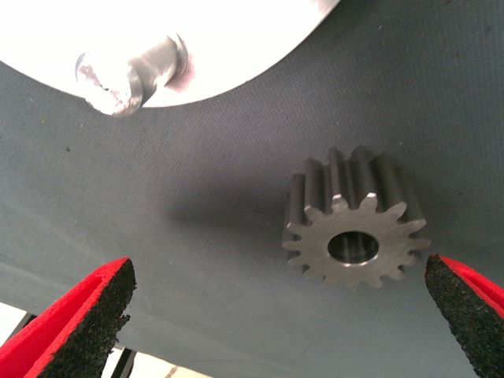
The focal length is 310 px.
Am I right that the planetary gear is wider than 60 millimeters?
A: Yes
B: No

B

